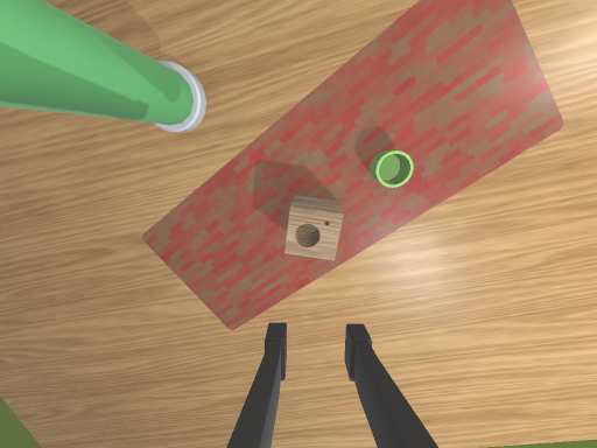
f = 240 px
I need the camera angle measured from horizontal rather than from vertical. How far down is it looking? Approximately 72°
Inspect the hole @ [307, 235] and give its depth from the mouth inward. Approximately 59 millimeters
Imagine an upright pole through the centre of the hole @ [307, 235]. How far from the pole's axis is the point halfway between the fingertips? Approximately 11 millimeters
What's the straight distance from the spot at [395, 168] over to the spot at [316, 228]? Approximately 149 millimeters
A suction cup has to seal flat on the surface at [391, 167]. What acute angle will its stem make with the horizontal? Approximately 89°
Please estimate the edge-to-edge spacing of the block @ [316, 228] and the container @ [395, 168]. Approximately 63 millimeters
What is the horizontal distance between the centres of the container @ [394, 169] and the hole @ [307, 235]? Approximately 143 millimeters
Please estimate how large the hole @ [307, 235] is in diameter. Approximately 34 millimeters
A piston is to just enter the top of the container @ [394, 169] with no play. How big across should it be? Approximately 41 millimeters
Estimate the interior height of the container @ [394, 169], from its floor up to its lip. Approximately 40 millimeters
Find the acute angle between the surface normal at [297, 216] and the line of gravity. Approximately 0°
